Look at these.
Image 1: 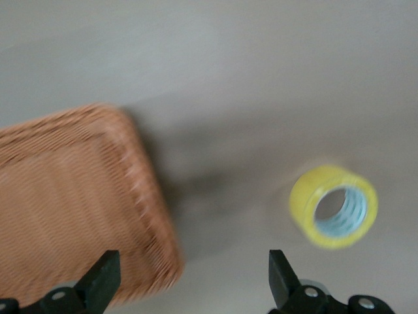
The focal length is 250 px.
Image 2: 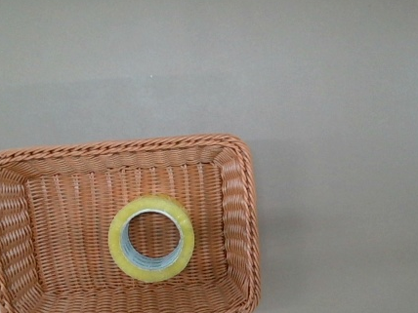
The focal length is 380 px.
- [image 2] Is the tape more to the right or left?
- left
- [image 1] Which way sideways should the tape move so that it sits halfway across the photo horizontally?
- left
